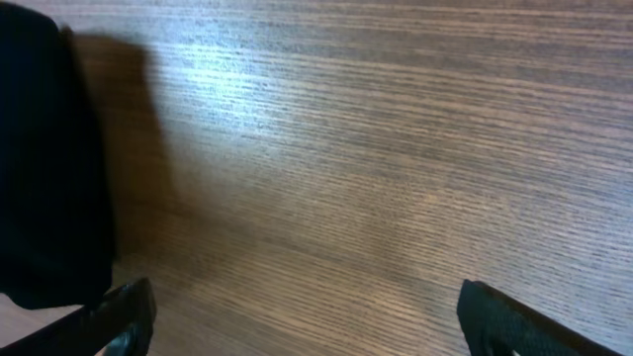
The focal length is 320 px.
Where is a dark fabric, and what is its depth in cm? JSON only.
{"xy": [55, 213], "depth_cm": 18.2}
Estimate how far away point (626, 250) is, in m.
0.123
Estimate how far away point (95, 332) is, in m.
0.067
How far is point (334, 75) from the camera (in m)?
0.151
